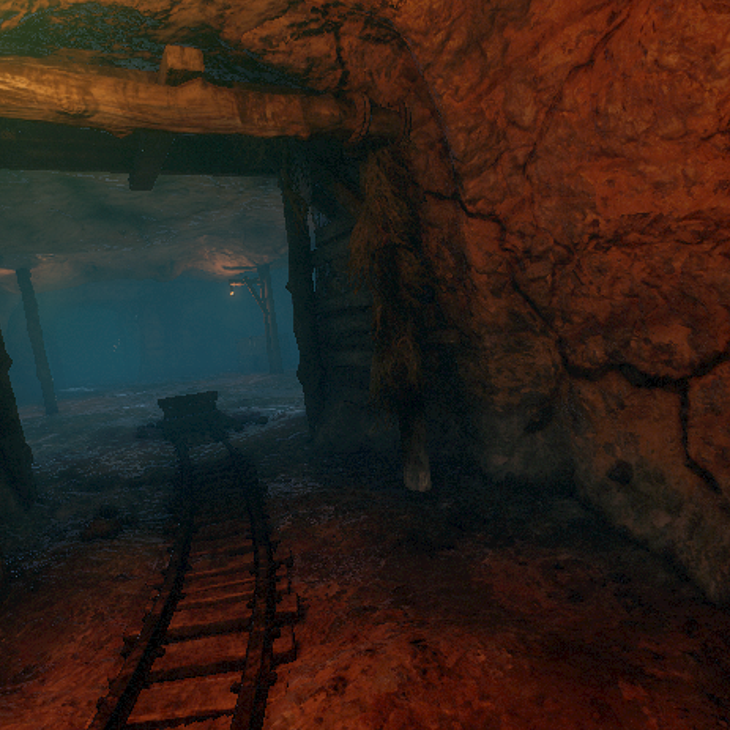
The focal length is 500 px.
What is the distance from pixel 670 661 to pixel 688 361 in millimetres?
1982

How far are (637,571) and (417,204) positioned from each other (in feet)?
13.0

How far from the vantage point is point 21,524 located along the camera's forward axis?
17.9 ft

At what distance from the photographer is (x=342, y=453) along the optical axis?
295 inches

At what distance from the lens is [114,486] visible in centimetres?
674

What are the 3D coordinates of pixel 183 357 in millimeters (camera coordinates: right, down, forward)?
(-10347, -344, 28418)

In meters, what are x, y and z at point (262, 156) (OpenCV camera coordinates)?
(-1.31, -2.59, 6.58)

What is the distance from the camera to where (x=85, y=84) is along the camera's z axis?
149 inches

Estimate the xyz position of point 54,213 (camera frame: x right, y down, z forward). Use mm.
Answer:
(-6530, -3128, 10640)

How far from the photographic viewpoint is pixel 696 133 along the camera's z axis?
327 centimetres

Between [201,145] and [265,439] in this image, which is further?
[265,439]

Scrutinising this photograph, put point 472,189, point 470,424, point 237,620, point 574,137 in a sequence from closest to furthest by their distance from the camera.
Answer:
point 237,620
point 574,137
point 472,189
point 470,424

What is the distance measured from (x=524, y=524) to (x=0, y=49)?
6.04m

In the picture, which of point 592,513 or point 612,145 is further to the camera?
point 592,513

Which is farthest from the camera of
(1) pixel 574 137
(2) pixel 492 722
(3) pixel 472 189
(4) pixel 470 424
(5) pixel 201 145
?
(5) pixel 201 145

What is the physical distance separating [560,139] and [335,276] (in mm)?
4038

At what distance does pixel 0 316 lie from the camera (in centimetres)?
2286

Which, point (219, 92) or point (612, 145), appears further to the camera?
point (219, 92)

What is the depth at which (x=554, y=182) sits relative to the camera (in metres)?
4.27

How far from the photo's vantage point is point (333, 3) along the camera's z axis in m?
4.28

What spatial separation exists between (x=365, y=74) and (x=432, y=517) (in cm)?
423

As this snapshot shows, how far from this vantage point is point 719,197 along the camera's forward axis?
3.25 m

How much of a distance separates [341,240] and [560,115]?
341cm
